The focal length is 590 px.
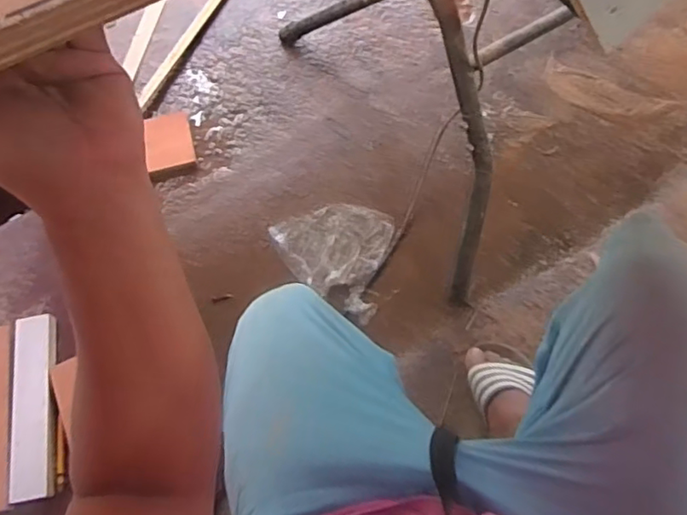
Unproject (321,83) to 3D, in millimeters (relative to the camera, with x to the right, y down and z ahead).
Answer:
(-48, -373, 1225)

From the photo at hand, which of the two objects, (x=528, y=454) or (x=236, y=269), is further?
(x=236, y=269)

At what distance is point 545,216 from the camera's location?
1.158 metres

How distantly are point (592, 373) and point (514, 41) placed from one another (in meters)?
0.551

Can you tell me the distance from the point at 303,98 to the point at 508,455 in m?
0.863

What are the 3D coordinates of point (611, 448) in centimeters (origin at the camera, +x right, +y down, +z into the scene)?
(21.1, 14.8, 50.6)

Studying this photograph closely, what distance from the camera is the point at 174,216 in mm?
1140

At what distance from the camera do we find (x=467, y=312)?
1078mm

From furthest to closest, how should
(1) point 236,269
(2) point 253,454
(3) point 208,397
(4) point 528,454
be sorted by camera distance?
(1) point 236,269
(2) point 253,454
(4) point 528,454
(3) point 208,397

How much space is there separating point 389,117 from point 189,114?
41.9cm

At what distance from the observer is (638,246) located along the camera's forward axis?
1.748ft

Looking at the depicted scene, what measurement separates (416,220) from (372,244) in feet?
0.317

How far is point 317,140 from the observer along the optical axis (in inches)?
46.37

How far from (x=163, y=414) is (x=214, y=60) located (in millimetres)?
1041

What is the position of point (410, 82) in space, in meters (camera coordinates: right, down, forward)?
(0.141, -0.378, 1.245)

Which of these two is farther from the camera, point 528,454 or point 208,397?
point 528,454

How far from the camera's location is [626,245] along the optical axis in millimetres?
545

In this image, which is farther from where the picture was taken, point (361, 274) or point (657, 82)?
point (657, 82)

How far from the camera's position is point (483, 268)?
1121mm

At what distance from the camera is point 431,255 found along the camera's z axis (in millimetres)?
1114

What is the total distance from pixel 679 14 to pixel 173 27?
1136mm

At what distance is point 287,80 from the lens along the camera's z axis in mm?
1226

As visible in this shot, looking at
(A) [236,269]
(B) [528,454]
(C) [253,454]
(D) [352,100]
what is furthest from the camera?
(D) [352,100]
